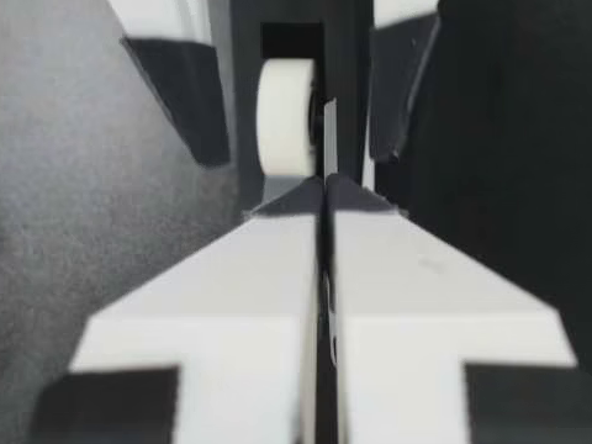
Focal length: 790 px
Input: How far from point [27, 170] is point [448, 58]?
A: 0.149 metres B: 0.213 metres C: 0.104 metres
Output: B
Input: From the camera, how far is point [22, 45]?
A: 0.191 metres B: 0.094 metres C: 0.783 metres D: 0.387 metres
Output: D
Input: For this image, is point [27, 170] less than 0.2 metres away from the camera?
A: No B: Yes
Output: A
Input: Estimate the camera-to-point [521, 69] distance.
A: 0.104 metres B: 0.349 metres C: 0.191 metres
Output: B
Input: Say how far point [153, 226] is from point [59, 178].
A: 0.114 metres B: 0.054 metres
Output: B
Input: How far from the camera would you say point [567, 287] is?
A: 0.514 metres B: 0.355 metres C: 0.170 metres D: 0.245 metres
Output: B
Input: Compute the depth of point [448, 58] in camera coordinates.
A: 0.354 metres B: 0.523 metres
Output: A
